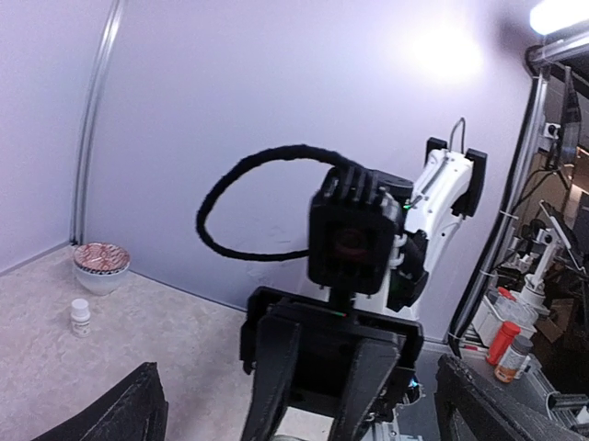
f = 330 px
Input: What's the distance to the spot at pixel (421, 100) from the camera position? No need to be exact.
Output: 61 centimeters, roughly.
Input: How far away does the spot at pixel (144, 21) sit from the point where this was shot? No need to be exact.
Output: About 63 centimeters from the camera.
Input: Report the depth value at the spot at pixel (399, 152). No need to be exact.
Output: It's 64 centimeters away.
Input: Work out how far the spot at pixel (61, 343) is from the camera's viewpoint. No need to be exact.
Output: I'd say 40 centimeters.
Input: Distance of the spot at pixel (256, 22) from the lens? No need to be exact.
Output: Approximately 61 centimeters.
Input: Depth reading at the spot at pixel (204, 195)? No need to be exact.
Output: It's about 71 centimeters away.
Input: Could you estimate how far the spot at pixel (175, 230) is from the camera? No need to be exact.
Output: Close to 74 centimeters.
